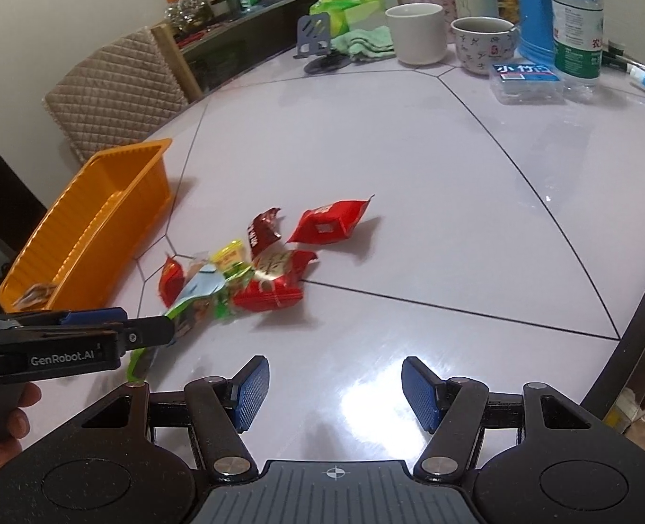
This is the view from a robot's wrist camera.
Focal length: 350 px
Find the distance between the surface at 483,141 and the camera.
Depth: 0.319 meters.
which is nearer, the surface at 135,61 or the surface at 636,282
That would be the surface at 636,282.
0.9 meters: is the surface at 148,207 farther than that from the camera? True or false?
False.
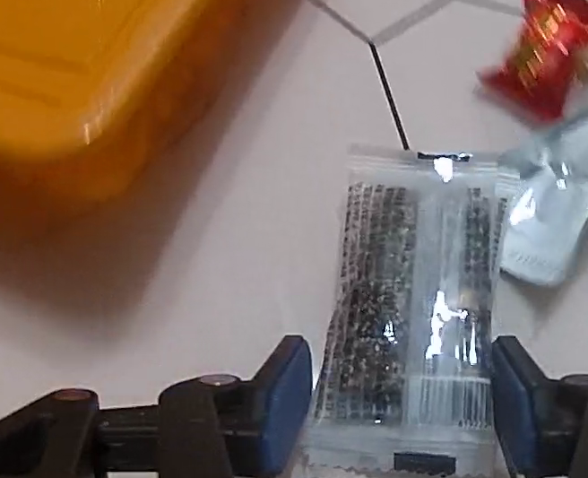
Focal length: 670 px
Find the distance between the surface at 213,323 and the camera.
Depth: 0.189 meters.
which is nearer, the surface at 412,431 or the surface at 155,257
That would be the surface at 412,431.
0.12 meters: is the surface at 505,23 farther than that from the camera? True or false?
True.
